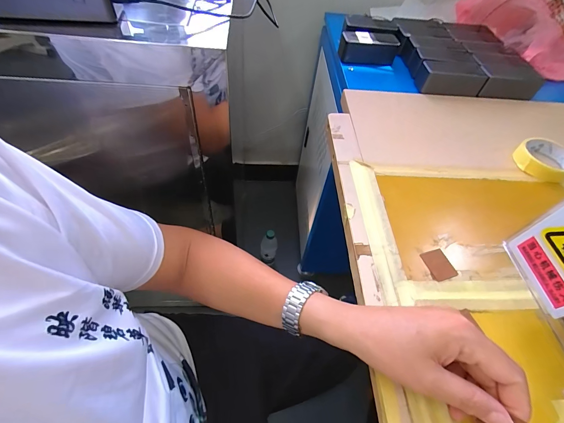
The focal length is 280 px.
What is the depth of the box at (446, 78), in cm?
60.6
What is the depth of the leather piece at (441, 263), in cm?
36.1
